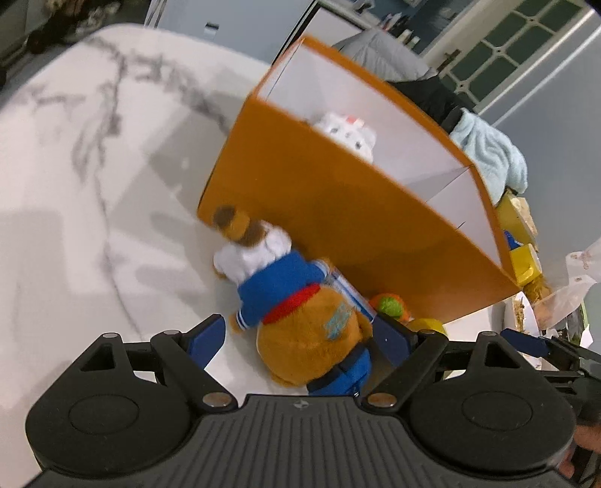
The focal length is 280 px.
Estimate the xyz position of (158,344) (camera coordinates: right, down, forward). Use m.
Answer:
(-0.047, 0.032, 0.082)

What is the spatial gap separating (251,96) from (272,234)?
0.249ft

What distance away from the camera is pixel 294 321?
14.7cm

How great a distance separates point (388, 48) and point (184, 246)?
0.837 metres

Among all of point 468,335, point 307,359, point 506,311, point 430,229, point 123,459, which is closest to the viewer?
point 123,459

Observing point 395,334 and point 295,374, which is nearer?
point 395,334

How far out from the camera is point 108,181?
17.3 cm

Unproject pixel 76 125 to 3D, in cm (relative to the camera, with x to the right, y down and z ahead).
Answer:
(-20.2, -11.3, 17.2)

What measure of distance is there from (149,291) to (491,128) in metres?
0.830

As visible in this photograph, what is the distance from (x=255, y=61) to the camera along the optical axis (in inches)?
14.64

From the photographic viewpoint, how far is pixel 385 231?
17.6 cm

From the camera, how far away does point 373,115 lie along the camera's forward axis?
11.87 inches

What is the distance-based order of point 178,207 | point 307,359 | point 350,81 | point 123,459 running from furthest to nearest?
point 350,81, point 178,207, point 307,359, point 123,459

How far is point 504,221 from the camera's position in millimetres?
592

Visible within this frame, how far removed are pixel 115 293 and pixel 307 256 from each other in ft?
0.458

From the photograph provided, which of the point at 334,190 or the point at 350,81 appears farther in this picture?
the point at 350,81

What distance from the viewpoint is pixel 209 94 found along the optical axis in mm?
278

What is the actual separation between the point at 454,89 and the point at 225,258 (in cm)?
164.4

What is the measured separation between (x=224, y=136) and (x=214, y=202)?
0.369 feet

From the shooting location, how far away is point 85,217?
153mm

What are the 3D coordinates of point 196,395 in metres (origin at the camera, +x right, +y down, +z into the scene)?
(-0.026, 0.037, 0.060)

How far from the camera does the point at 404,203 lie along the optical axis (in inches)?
6.09

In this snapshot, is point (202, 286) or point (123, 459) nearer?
point (123, 459)
